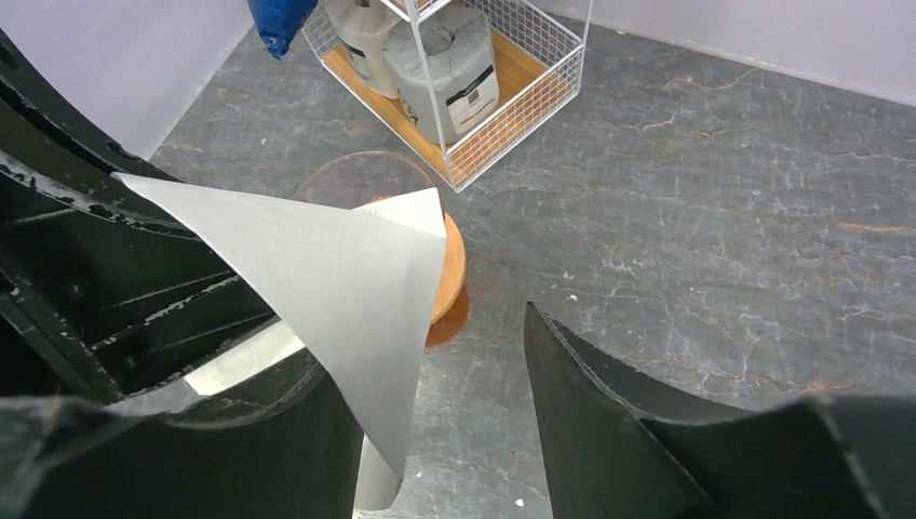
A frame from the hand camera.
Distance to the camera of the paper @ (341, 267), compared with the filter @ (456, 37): closer.
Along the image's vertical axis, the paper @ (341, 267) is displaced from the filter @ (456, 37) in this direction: down.
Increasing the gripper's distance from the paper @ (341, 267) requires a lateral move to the right.
